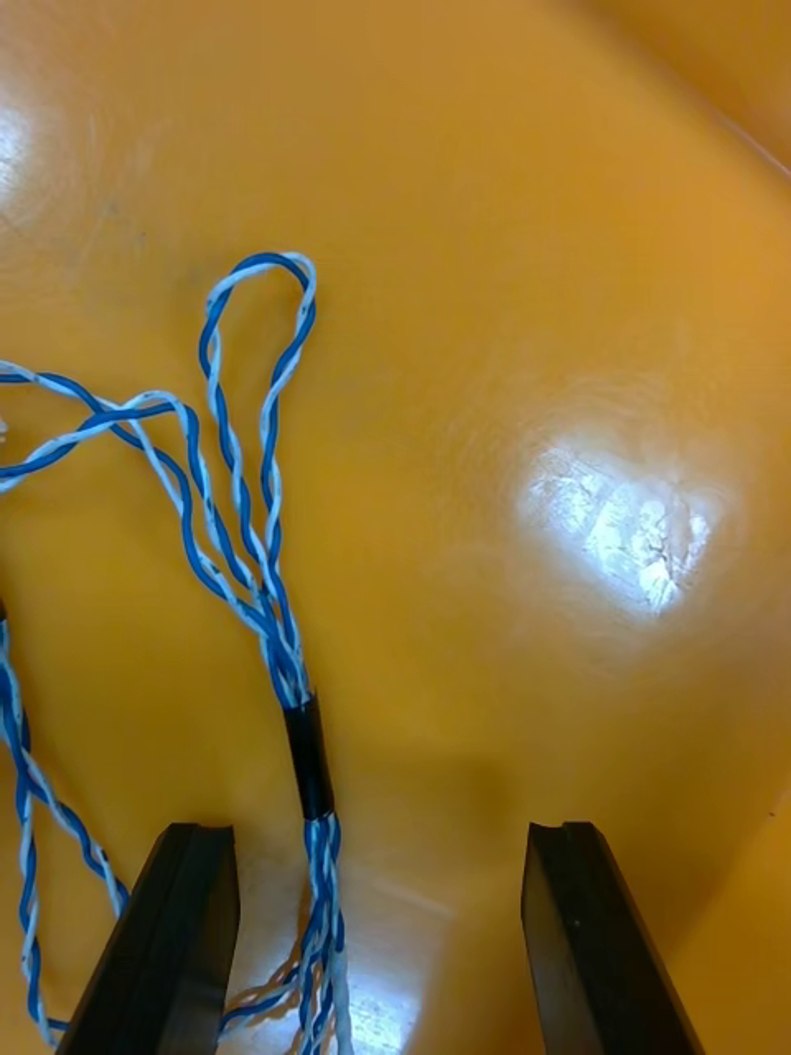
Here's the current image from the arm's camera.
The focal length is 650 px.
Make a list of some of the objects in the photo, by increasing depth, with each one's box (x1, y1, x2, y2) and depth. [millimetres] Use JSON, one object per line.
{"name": "blue white twisted cable", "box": [0, 613, 129, 1045], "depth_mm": 94}
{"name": "blue white twisted cable", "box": [0, 254, 353, 1055], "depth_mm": 111}

